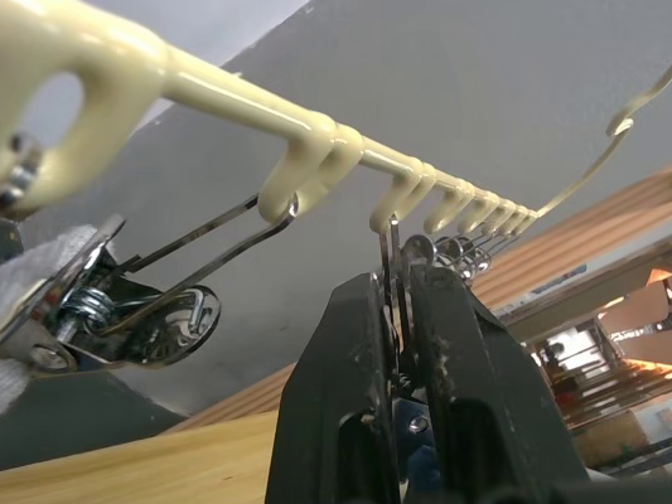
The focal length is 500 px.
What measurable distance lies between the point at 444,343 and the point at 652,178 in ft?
1.46

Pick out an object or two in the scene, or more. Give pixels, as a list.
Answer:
- clip [390, 281]

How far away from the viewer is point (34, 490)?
0.26m

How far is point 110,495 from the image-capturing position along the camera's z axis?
0.30 meters

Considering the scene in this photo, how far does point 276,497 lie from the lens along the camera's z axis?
0.06m

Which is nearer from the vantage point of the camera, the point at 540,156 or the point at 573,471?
the point at 573,471

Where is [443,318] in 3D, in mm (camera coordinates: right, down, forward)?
(16, 10, 76)

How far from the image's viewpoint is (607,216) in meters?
0.43

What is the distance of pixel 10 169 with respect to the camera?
0.07 meters

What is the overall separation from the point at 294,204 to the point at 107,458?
275 millimetres

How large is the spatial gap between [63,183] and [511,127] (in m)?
0.70

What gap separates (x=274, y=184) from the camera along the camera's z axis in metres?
0.10

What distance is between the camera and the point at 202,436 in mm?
386

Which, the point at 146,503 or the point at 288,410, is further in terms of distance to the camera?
the point at 146,503

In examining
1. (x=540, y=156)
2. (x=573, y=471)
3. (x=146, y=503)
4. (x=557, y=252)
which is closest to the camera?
(x=573, y=471)

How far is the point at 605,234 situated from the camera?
42.6cm

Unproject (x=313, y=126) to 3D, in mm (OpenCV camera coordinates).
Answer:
(-4, -21, 84)
